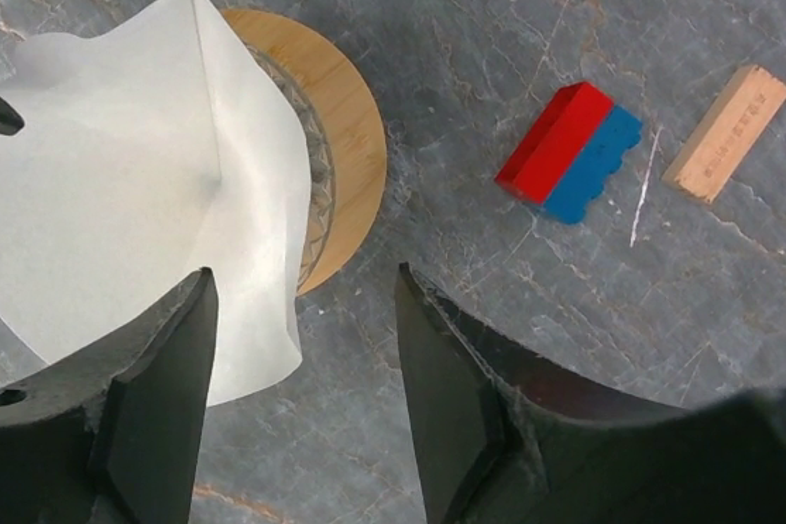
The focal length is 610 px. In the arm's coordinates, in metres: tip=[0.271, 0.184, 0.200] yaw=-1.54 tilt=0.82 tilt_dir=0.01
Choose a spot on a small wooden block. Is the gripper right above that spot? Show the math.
Small wooden block: pixel (752, 98)
Where the gripper would land: (305, 282)
Offset right in the image ≈ 0.240 m
Offset up in the image ≈ 0.065 m
Image right, in the arm's axes = (cos(yaw), sin(yaw)) = (cos(-1.54), sin(-1.54)) = (0.031, -1.000)
Image up, in the arm's axes = (-sin(yaw), cos(yaw)) = (1.000, 0.031)
Move = offset right * image right + offset up * image up = 0.240 * (0.031, -1.000) + 0.065 * (1.000, 0.031) = (0.072, -0.238) m
Goal = tip + move = (0.271, 0.184) + (0.072, -0.238) = (0.343, -0.054) m
Length of the move = sqrt(0.072^2 + (-0.238)^2) = 0.249 m
Lined up (within 0.02 m)? 0.249 >= 0.02, so no
